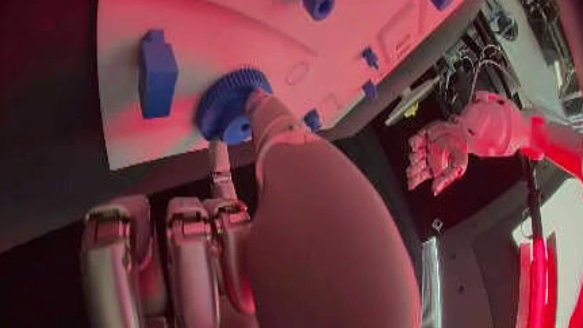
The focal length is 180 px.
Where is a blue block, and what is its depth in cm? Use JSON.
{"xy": [157, 65], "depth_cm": 5.6}
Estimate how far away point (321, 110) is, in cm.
25.8
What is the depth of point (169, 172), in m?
0.175
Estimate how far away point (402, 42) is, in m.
0.174
